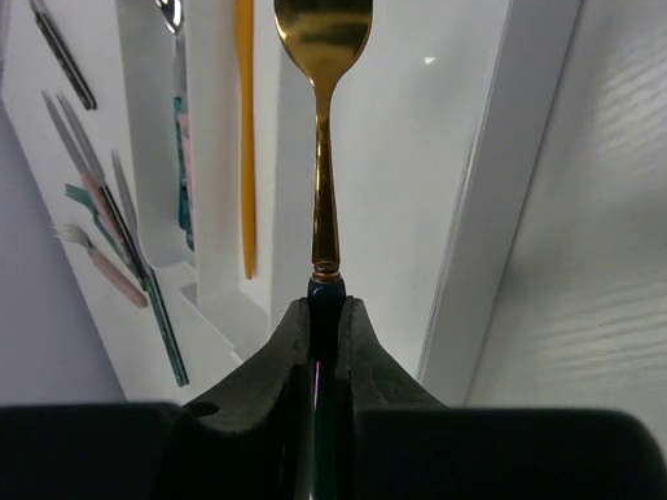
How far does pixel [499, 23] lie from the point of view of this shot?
From where the picture was taken, pixel [499, 23] is about 13.5 cm away.
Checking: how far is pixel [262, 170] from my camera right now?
The estimated depth of pixel [262, 170] from the camera is 30.1 cm.
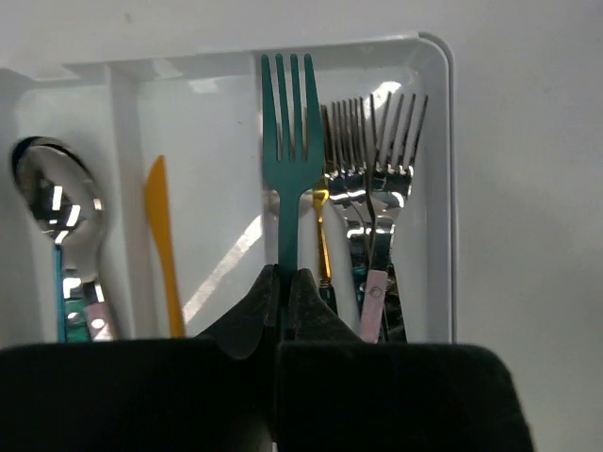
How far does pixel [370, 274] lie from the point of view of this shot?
From where the picture was taken, pixel [370, 274] is about 21.7 cm away.
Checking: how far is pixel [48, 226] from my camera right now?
The estimated depth of pixel [48, 226] from the camera is 21.6 cm.
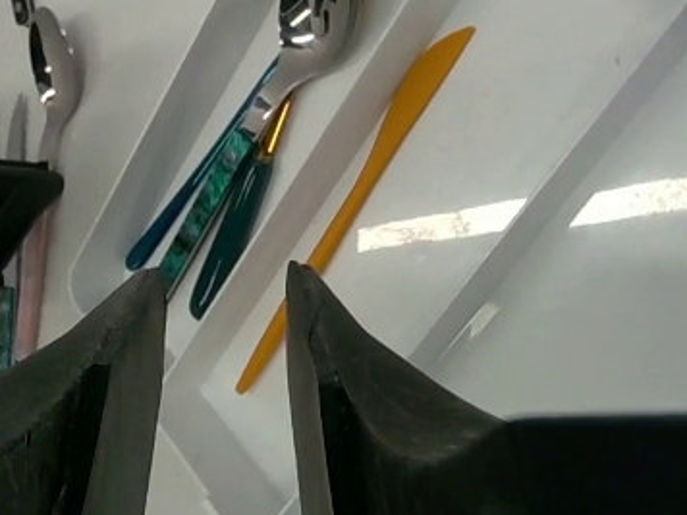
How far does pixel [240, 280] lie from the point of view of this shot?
From where the picture was taken, pixel [240, 280] is about 32.7 cm away.
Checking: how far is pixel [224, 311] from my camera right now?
The estimated depth of pixel [224, 311] from the camera is 33.5 cm.
